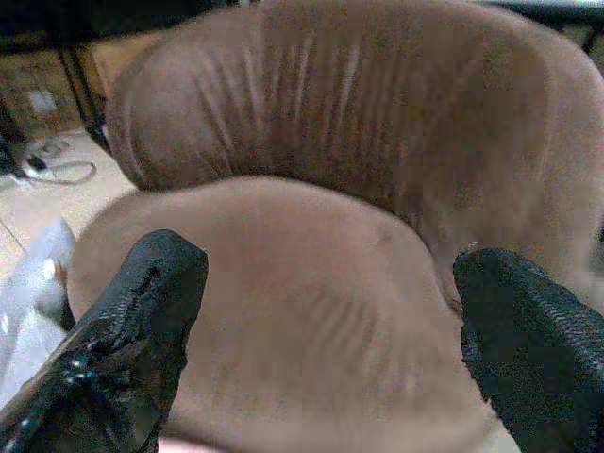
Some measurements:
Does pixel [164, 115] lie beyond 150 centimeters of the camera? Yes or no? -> No
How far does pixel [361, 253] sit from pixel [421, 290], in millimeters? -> Somewhere around 106 millimeters.
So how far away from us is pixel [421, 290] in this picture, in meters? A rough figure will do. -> Approximately 0.55 meters.
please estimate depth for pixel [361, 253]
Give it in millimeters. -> Maybe 606 millimeters.
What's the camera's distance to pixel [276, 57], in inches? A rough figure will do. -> Approximately 30 inches.
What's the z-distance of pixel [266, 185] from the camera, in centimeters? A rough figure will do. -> Roughly 79 centimeters.
